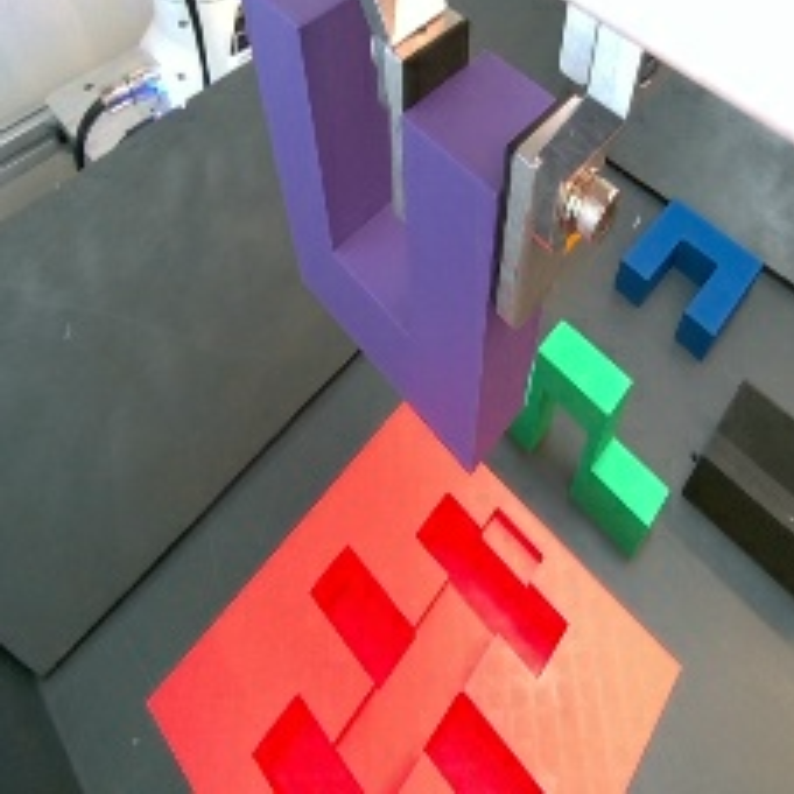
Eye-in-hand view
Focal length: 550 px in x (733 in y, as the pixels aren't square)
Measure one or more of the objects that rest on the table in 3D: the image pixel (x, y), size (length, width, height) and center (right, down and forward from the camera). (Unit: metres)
1. green block: [617, 491], [0.059, 0.034, 0.045], [0.167, 0.050, 0.414] m

